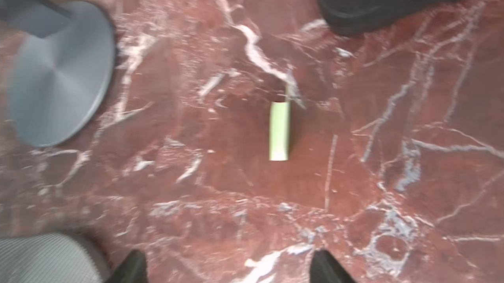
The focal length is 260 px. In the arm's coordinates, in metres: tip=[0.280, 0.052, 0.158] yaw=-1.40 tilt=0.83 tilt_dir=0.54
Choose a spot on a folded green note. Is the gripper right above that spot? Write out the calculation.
Folded green note: pixel (279, 130)
Going straight down, the gripper lands at: (291, 226)
Gap right in the picture ≈ -0.003 m
Gap up in the picture ≈ 0.074 m
Picture right, in the arm's axes = (cos(yaw), sin(yaw)) = (cos(-1.40), sin(-1.40)) = (0.170, -0.985)
Picture up, in the arm's axes = (-sin(yaw), cos(yaw)) = (0.985, 0.170)
Move = gap right · picture right + gap up · picture up = -0.003 · (0.170, -0.985) + 0.074 · (0.985, 0.170) = (0.072, 0.016) m
New position = tip + move = (0.280, 0.052) + (0.072, 0.016) = (0.352, 0.068) m
Length of the move = √(0.072² + 0.016²) = 0.074 m
Lined up (within 0.02 m)? 0.074 ≥ 0.02, so no
